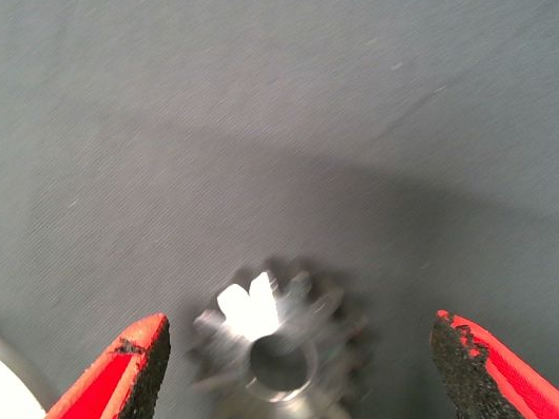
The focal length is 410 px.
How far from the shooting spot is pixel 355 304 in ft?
0.382

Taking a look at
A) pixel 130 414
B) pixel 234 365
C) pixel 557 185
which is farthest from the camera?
pixel 557 185

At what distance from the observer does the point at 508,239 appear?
0.115 meters

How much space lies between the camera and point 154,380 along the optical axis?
78mm

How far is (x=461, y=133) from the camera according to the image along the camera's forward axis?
4.48 inches

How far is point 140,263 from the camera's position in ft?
0.385

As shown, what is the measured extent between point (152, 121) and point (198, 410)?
0.087 meters

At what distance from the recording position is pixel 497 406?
69 millimetres

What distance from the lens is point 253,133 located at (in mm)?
115

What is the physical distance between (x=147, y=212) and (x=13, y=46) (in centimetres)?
6.1

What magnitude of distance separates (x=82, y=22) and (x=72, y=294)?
0.259ft

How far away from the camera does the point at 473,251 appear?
4.54 inches

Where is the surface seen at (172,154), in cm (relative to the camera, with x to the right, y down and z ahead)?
(-3.1, -1.6, 11.5)

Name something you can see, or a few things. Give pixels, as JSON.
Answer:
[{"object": "smaller gear", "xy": [282, 367]}]

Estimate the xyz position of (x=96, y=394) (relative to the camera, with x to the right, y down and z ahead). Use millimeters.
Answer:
(-30, 31, 65)

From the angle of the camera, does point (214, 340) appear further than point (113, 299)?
No

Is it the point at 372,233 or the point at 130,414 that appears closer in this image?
the point at 130,414
